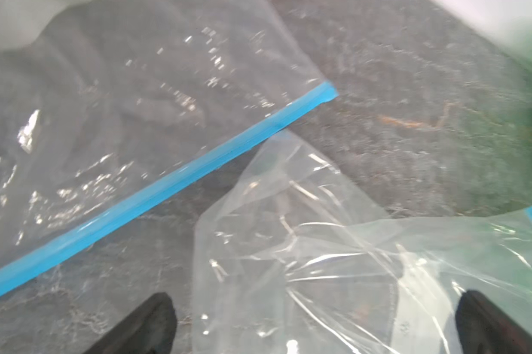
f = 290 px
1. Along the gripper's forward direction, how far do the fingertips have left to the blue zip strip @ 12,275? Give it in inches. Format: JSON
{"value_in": 1.7}
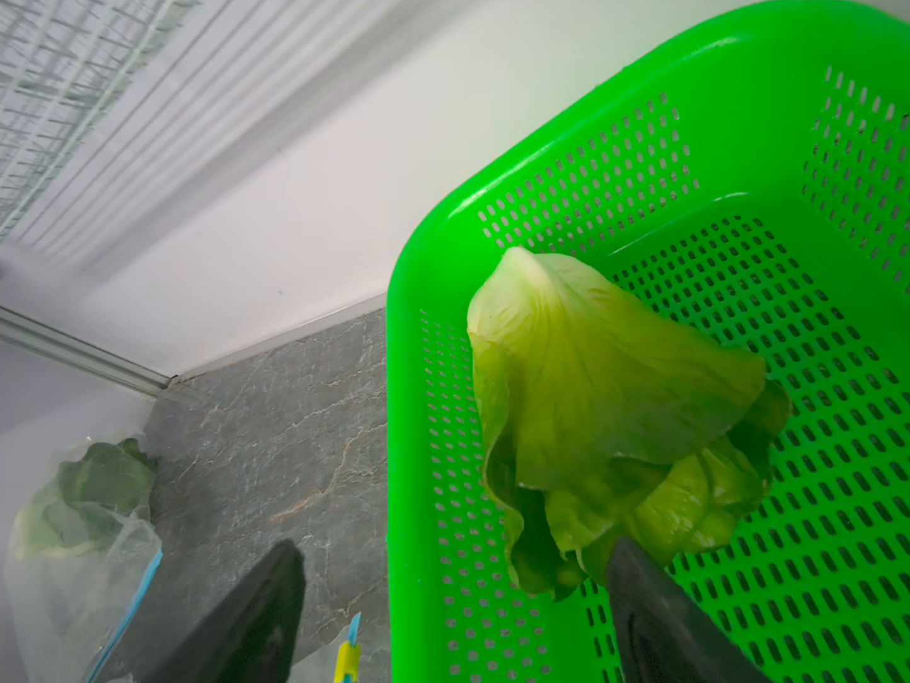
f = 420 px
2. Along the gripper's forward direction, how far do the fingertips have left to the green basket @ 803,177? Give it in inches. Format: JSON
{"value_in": 7.0}
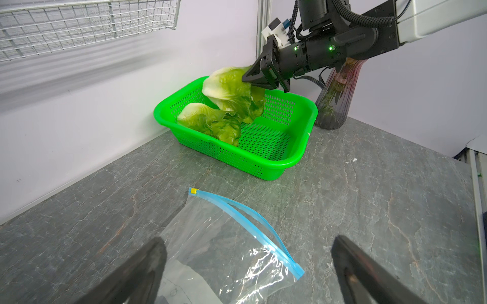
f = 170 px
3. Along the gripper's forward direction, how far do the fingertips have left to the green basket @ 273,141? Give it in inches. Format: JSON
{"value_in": 15.2}
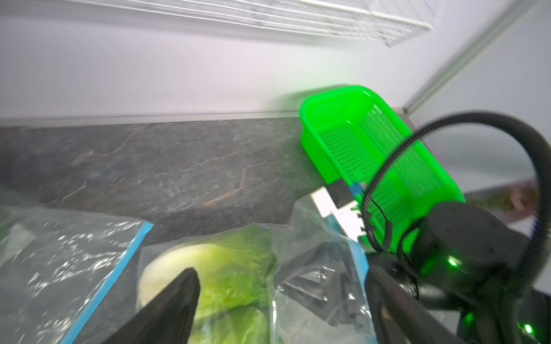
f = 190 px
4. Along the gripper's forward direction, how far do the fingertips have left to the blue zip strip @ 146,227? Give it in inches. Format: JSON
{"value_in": 6.2}
